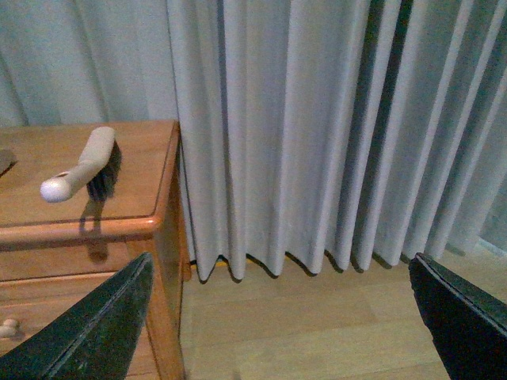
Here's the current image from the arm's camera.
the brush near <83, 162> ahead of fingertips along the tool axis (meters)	0.27
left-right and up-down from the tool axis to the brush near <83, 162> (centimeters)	left 21; down 9
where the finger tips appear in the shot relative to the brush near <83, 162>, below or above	below
